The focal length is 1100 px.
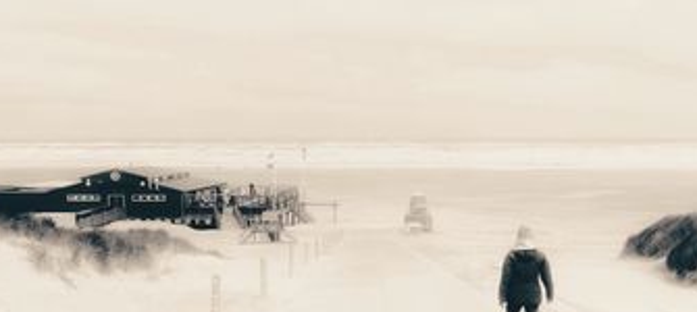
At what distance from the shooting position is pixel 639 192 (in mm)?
76074

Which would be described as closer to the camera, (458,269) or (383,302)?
(383,302)

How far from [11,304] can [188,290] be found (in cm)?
681

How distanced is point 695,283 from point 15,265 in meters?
16.8

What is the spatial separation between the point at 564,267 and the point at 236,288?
1102cm

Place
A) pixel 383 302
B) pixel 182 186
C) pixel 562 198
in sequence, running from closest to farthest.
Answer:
pixel 383 302 → pixel 182 186 → pixel 562 198

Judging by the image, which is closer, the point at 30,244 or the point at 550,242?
the point at 30,244

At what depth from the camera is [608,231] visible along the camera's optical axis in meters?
49.2

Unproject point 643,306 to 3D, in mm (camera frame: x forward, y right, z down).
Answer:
(24204, 6656, 3400)

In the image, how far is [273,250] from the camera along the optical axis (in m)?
43.0

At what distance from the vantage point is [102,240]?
29.1m

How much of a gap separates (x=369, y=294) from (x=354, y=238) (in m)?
26.9

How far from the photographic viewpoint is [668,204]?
64.3 meters

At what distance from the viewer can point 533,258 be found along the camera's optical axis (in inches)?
554

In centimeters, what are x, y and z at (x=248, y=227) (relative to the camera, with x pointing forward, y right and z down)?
(4977, -448, 324)

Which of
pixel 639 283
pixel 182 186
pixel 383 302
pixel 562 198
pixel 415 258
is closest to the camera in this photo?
pixel 383 302

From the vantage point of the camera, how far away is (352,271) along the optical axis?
34.3 meters

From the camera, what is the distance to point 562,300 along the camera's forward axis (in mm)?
24952

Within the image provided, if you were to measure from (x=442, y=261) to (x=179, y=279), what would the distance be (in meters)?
11.1

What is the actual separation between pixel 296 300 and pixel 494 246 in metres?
20.8

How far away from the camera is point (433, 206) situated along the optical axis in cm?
7034

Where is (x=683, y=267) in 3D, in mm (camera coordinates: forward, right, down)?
(29867, 9329, 3098)

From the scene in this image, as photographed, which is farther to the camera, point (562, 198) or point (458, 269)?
point (562, 198)
